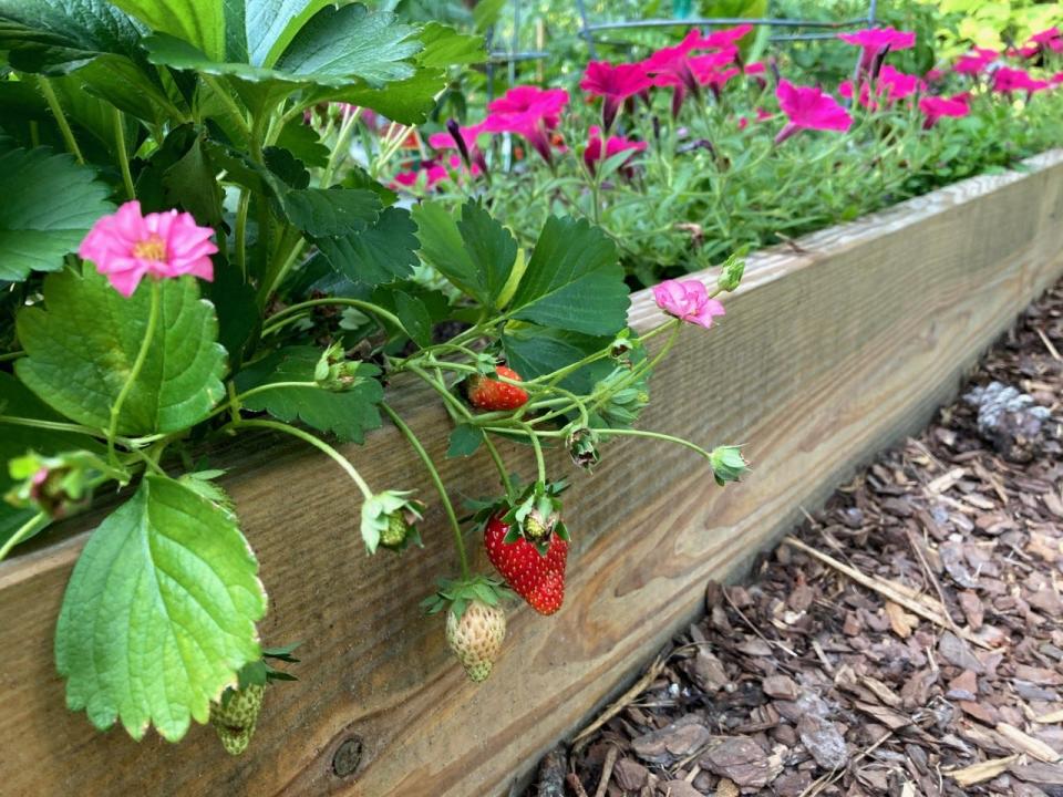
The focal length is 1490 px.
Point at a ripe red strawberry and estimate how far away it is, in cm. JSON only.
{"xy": [528, 566], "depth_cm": 42.1}
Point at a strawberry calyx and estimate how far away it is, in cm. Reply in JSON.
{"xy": [465, 593], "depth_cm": 41.0}
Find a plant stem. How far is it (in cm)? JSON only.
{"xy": [136, 366], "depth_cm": 30.4}
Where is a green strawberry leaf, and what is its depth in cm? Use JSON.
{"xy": [160, 612], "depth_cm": 32.3}
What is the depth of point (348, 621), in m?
0.419
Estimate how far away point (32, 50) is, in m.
0.329
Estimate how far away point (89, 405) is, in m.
0.334
